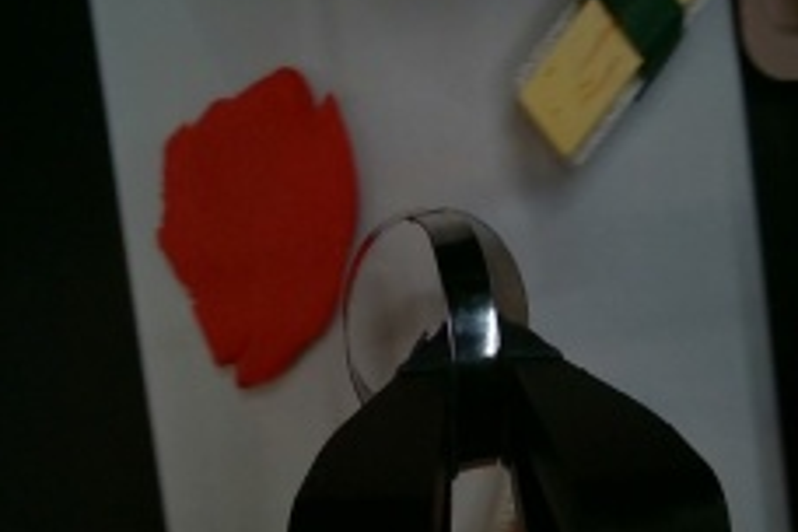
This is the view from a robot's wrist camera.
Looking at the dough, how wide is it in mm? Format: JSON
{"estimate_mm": 87}
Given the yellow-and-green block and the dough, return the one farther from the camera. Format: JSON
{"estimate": "dough"}
